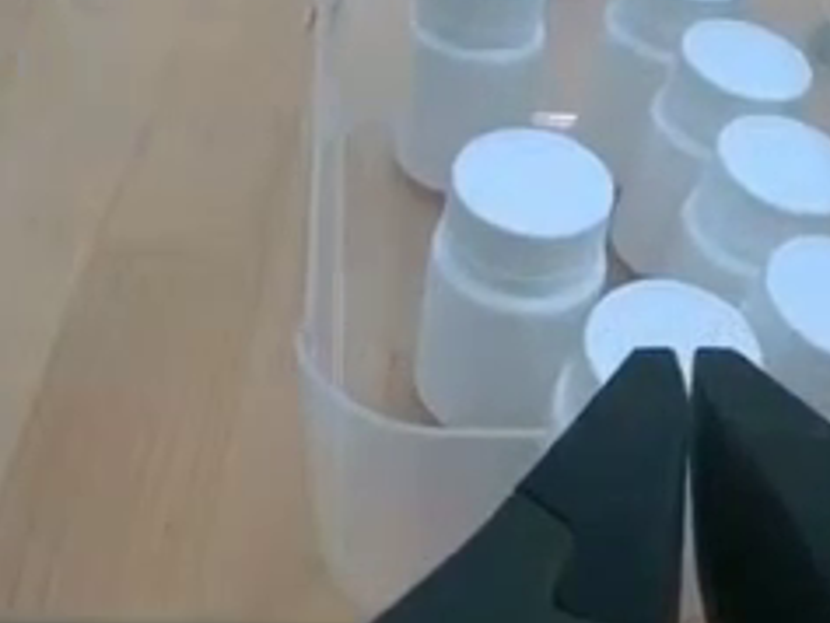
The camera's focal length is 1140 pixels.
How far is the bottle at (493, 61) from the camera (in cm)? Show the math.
Physical size ≈ 3.8 cm
Opposite edges: (410, 52), (545, 68)
Size in the image = √((545 - 410)² + (68 - 52)²) = 136 px
Depth = focal length × physical size / size in the image = 1140 × 3.8 / 136 = 31.9 cm
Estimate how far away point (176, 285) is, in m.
0.301
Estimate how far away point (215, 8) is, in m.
0.394
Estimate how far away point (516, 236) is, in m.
0.235
